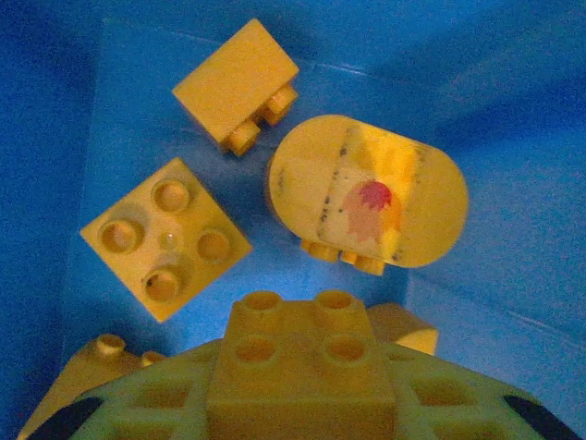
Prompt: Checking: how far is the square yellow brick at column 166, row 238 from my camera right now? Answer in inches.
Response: 3.6

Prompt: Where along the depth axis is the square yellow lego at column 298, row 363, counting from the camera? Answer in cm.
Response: 6.8

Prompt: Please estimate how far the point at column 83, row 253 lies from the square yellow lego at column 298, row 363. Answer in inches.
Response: 3.8

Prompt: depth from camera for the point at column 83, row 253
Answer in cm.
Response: 12.6

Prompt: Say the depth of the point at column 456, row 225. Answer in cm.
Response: 11.2

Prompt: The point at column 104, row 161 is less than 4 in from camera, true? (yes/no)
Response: no

